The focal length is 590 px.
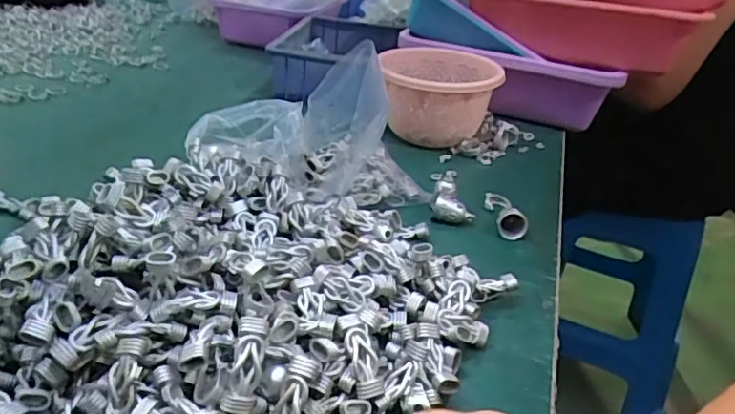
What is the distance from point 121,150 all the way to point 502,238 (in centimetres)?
40.2

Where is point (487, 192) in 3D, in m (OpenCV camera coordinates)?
(0.116, -0.014, 0.563)

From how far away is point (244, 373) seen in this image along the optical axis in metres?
0.293

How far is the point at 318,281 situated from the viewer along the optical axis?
14.13 inches

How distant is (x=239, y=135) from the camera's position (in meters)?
0.574

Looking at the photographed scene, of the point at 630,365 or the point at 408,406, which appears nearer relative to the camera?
the point at 408,406

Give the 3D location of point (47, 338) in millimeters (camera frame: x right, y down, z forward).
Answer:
(-163, 67, 305)

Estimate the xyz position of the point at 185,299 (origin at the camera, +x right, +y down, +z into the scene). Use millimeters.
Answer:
(-101, 51, 331)

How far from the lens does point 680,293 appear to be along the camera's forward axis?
117.6 centimetres

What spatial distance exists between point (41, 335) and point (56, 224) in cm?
9.5

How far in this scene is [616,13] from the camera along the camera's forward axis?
0.626 metres

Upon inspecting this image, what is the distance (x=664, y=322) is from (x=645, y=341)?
0.183 ft

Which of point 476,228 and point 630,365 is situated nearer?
point 476,228

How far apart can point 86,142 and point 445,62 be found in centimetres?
41.9

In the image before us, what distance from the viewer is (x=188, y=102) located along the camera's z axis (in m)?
0.760

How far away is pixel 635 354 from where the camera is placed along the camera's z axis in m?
1.239

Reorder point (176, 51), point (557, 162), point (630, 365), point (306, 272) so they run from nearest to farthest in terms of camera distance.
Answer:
point (306, 272), point (557, 162), point (176, 51), point (630, 365)

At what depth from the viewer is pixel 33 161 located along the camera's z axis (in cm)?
56.4

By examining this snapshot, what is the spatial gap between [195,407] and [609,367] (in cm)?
115.9

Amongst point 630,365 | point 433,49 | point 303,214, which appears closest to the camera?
point 303,214

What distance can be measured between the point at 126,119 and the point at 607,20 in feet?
1.821

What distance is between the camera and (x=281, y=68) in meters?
0.767

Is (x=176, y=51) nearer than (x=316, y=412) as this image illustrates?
No
